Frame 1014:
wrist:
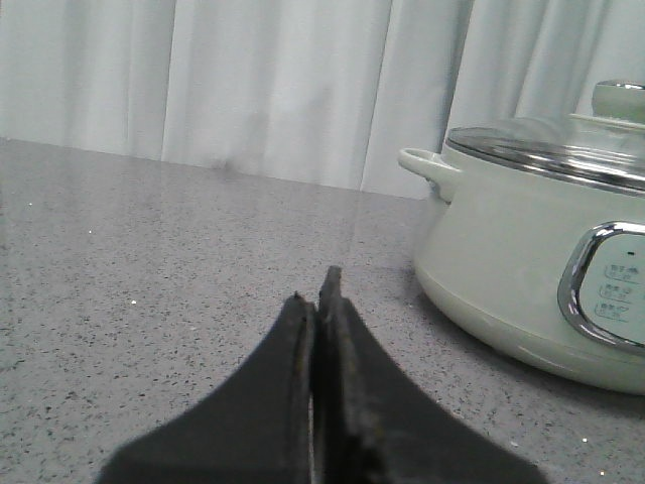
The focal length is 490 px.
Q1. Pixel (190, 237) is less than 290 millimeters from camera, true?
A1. nope

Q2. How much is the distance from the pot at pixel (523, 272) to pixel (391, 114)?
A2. approximately 489 millimeters

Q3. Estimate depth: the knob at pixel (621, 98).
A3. approximately 352 millimeters

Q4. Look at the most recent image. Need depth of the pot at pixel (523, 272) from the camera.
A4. approximately 307 millimeters

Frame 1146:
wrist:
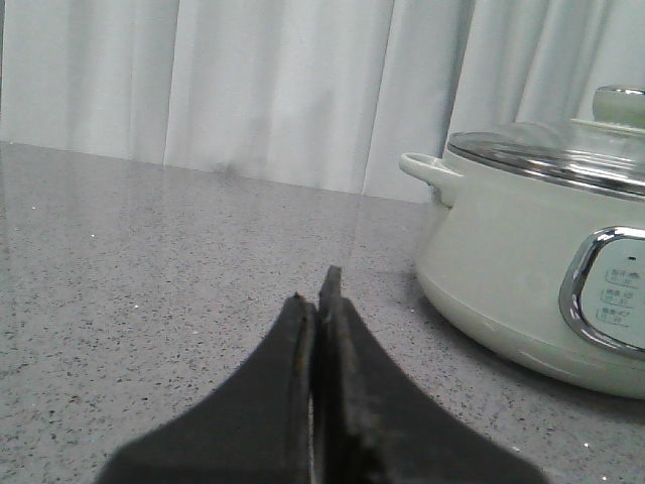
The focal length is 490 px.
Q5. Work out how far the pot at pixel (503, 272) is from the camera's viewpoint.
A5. approximately 317 millimeters

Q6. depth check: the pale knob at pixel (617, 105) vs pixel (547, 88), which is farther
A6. pixel (547, 88)

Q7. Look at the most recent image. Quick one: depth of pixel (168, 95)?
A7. approximately 755 millimeters

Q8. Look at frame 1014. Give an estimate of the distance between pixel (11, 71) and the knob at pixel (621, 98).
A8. approximately 791 millimeters

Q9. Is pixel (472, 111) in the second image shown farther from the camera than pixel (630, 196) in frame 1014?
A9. yep

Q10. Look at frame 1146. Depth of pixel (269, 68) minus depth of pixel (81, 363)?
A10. approximately 470 millimeters

